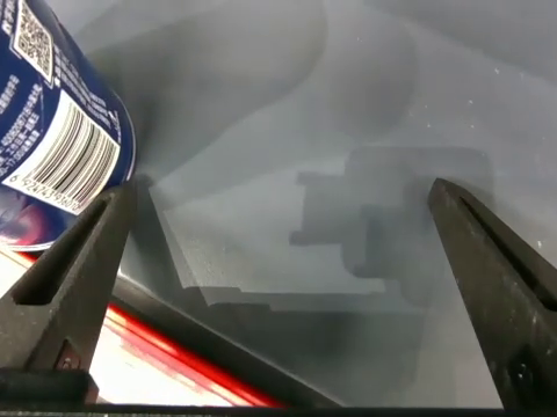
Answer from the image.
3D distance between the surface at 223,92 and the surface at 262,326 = 8.1 cm
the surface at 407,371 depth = 11.5 cm
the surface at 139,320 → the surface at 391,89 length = 11.7 cm
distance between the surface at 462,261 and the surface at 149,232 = 9.3 cm
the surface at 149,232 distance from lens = 12.3 cm
